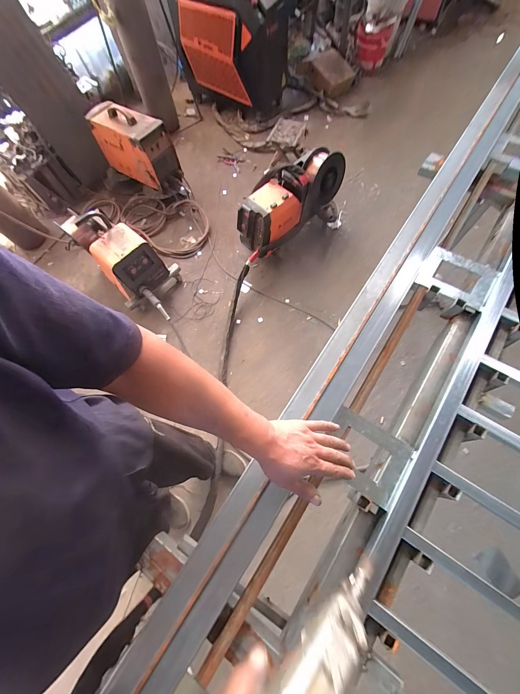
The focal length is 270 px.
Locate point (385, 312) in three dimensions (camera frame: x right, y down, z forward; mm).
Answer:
(275, -76, 599)

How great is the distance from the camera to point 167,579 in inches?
18.84

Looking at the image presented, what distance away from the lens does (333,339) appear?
58.0 cm

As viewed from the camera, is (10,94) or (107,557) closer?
(107,557)

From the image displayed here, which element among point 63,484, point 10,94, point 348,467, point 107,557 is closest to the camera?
point 63,484

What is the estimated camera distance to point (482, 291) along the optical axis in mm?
626

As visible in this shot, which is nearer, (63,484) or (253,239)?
(63,484)

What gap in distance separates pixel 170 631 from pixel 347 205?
2.389 metres

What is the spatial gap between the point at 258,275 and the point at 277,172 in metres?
0.585

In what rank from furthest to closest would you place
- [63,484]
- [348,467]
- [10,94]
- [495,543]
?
[10,94] → [495,543] → [348,467] → [63,484]

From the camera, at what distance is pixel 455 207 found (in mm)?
716

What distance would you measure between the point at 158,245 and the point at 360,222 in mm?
1439

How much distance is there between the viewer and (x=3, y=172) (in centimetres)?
187.3

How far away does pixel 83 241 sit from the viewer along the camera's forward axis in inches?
64.93

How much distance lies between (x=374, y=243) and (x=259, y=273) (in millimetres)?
791

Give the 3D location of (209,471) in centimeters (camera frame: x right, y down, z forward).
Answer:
(-15.8, 38.8, 85.6)

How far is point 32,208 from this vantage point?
2.088 m

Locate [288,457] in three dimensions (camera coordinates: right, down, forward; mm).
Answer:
(44, 167, 414)

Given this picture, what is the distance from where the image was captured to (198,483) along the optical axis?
1257mm

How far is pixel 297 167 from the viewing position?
1536 mm

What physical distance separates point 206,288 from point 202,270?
0.499 feet

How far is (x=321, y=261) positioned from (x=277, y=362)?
72.0 centimetres

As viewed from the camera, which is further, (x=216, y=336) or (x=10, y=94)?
(x=10, y=94)
